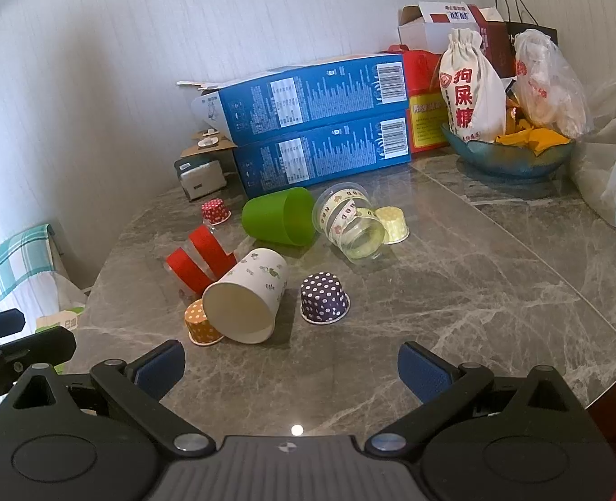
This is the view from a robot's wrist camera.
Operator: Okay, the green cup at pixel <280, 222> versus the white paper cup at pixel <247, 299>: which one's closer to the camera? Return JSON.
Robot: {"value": "white paper cup"}
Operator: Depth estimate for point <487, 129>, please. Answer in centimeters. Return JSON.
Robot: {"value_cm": 43.2}
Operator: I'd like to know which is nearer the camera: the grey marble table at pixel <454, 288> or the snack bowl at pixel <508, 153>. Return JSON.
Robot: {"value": "grey marble table"}
